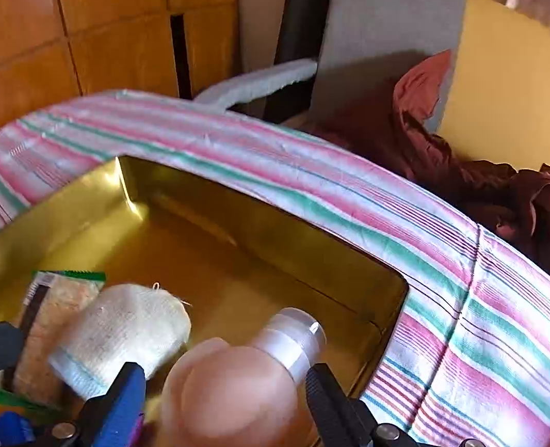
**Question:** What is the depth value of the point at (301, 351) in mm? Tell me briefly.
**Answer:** Close to 148 mm.

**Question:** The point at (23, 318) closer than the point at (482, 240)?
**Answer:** Yes.

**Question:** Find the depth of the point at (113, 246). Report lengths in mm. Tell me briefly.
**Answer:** It's roughly 249 mm from the lens.

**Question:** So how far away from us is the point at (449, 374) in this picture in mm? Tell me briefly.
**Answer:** That's 175 mm.

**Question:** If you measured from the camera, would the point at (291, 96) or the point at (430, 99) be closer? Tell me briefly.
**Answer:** The point at (430, 99), it seems.

